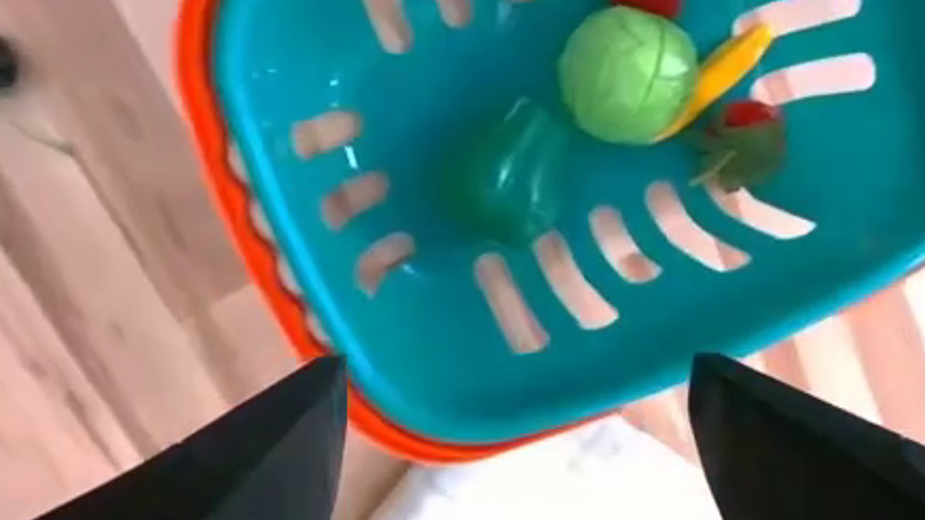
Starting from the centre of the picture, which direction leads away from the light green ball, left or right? Left
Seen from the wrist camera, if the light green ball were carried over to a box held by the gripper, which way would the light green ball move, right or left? Left
